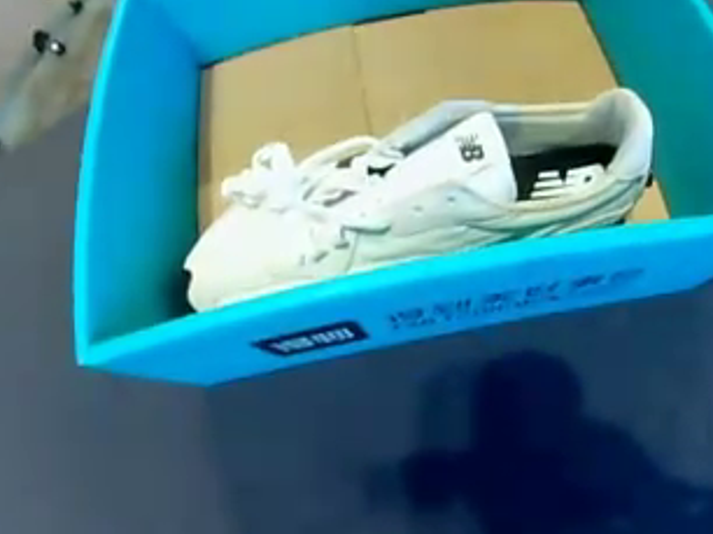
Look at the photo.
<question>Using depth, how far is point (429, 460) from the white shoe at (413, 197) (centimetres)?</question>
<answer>17.4</answer>
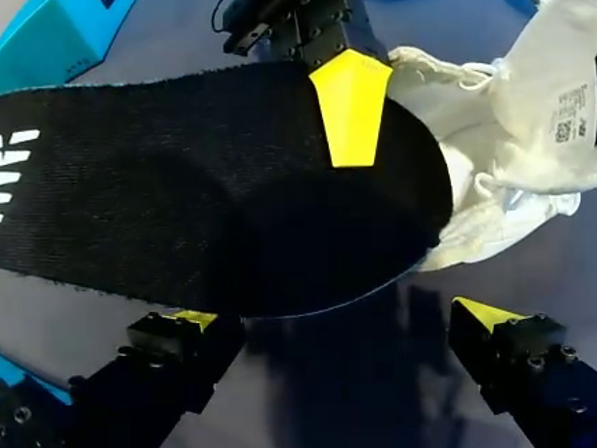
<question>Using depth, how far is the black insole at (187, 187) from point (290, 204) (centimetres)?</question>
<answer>3.0</answer>
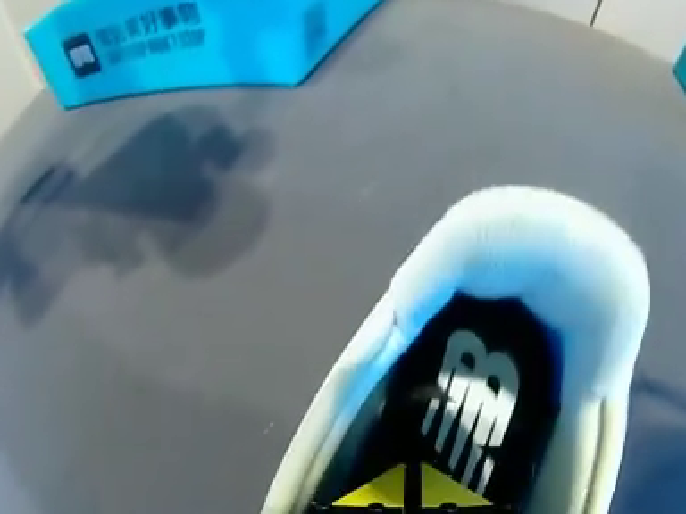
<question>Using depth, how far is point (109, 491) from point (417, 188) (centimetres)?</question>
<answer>23.9</answer>
